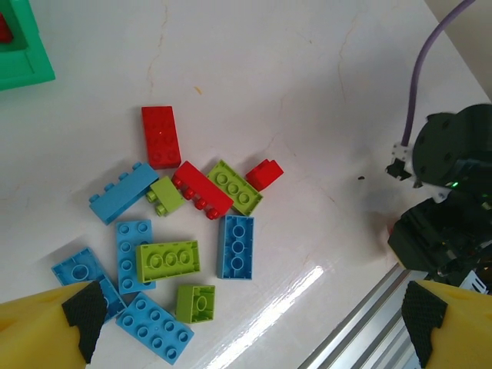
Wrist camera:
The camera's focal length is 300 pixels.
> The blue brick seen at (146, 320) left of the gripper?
Yes.
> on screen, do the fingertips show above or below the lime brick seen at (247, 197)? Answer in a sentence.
The fingertips appear below the lime brick seen at (247, 197) in the picture.
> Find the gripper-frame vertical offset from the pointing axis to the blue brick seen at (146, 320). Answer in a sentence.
Move 15.1 centimeters down.
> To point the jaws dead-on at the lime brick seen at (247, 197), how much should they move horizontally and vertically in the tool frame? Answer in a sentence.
It's 0.2 centimeters left and 8.7 centimeters down.
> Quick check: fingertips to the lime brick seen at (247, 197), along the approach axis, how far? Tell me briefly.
About 22.7 centimeters.
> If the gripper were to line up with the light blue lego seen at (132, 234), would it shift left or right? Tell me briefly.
Left, judging by the image.
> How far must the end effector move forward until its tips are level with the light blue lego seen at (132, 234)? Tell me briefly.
16.0 centimeters more.
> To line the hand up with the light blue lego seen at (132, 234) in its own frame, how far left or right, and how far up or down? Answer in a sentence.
Shift 10.8 centimeters left and 9.0 centimeters down.
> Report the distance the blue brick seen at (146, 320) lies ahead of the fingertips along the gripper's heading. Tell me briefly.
11.6 centimeters in the pointing direction.
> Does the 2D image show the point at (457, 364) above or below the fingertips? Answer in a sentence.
The point at (457, 364) appears below the fingertips in the 2D image.
